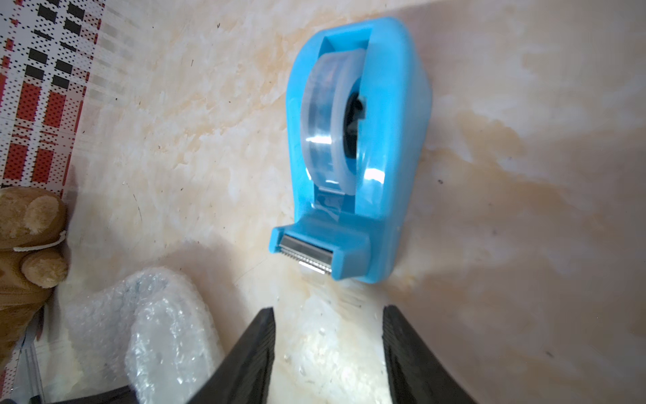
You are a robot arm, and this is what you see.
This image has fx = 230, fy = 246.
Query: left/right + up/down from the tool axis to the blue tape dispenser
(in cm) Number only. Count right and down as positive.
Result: (1.2, -8.5)
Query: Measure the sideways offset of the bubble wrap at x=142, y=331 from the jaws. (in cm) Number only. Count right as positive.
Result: -12.2
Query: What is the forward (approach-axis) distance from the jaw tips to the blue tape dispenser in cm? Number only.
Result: 3.2
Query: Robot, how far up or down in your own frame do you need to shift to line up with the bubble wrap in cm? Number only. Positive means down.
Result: 5.4
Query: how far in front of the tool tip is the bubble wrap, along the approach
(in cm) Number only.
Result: 3.5
